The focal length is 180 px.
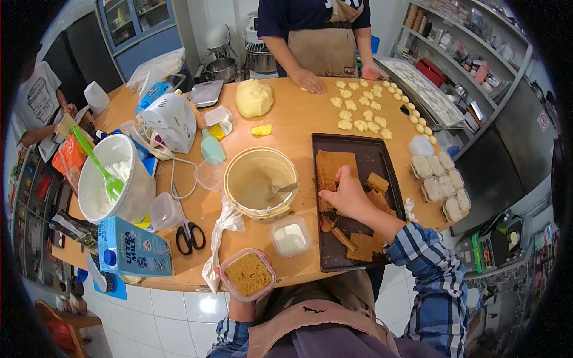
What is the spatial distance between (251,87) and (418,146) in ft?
2.004

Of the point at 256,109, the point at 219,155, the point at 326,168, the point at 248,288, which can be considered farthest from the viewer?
the point at 256,109

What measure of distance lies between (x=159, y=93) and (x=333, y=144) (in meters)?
0.695

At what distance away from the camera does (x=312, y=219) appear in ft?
1.329

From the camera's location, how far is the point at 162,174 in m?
0.455

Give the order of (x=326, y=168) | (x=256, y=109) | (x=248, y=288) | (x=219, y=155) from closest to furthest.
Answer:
(x=248, y=288)
(x=326, y=168)
(x=219, y=155)
(x=256, y=109)

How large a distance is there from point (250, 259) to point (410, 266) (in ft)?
0.945

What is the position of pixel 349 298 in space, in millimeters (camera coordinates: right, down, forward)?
(190, 355, 446)

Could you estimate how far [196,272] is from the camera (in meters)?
0.339

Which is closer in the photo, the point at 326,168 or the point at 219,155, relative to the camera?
the point at 326,168

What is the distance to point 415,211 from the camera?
424 mm

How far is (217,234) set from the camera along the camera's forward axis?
0.379 meters

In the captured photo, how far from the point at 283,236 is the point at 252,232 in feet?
0.230

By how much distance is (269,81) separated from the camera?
2.132 ft

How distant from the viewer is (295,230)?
392mm

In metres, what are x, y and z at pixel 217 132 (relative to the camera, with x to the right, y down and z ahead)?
(-0.209, -0.142, 0.511)

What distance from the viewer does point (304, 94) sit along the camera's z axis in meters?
0.622

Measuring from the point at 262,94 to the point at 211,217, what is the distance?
0.416 metres

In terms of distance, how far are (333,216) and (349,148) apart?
210mm

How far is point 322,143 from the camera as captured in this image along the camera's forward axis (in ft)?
1.641

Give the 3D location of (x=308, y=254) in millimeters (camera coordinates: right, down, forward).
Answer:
(48, 161, 373)

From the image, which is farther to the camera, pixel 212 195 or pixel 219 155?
pixel 219 155

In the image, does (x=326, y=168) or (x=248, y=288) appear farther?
(x=326, y=168)
